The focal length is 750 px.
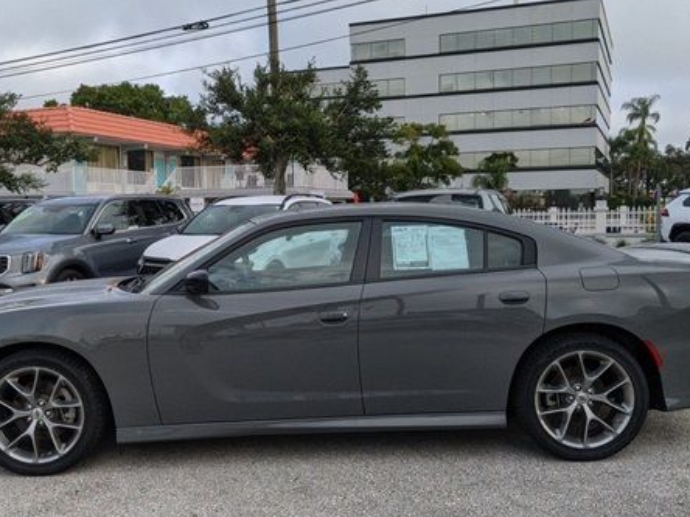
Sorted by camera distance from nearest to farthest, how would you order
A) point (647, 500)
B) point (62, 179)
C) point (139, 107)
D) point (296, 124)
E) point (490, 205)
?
1. point (647, 500)
2. point (490, 205)
3. point (296, 124)
4. point (62, 179)
5. point (139, 107)

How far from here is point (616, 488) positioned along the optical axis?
13.0 feet

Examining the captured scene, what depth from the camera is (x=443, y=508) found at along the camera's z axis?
3.73m

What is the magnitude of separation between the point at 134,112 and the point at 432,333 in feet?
188

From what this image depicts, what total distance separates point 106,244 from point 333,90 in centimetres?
1597

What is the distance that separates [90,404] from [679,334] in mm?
3414

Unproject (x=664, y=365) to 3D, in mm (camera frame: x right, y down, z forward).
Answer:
(1844, 621, 4349)

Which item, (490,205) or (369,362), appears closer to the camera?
(369,362)

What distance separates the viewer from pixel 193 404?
4227mm

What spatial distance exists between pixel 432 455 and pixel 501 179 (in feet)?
144

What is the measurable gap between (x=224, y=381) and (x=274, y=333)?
1.30ft

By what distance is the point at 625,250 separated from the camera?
4878 mm

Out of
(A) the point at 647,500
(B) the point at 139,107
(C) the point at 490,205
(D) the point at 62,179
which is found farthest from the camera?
(B) the point at 139,107

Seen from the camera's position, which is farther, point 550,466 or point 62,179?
point 62,179

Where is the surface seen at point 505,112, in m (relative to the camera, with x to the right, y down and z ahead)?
(12.56, -11.39, 59.41)

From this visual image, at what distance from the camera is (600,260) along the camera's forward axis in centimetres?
447

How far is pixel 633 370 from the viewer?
171 inches

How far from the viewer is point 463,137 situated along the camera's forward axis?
6066 centimetres

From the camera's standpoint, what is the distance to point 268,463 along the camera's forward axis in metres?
4.37

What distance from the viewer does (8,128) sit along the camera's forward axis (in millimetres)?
22951

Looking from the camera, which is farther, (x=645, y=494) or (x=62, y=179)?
(x=62, y=179)

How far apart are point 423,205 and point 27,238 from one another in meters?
7.27

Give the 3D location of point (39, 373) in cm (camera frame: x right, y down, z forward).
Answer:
(-177, 67, 426)
